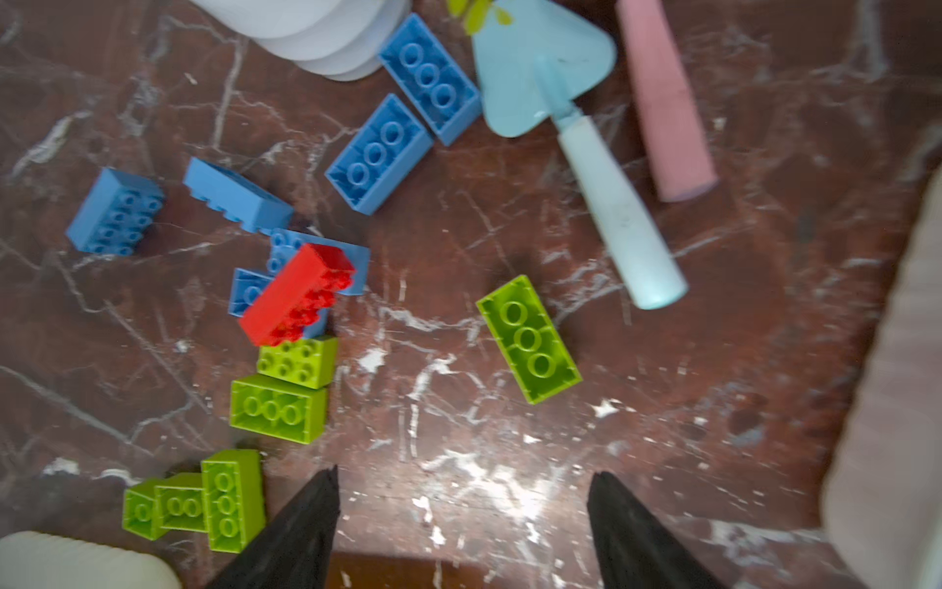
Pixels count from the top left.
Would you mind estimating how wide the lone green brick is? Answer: 3.3 cm
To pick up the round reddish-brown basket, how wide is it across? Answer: I can't tell, because I don't see any round reddish-brown basket.
